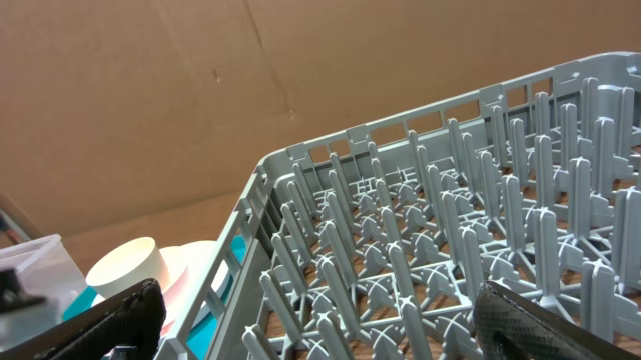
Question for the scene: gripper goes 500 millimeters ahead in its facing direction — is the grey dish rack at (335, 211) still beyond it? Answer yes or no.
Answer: no
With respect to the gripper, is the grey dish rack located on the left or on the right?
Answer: right
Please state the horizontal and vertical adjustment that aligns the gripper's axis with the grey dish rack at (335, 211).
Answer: 18 millimeters to the right / 115 millimeters down
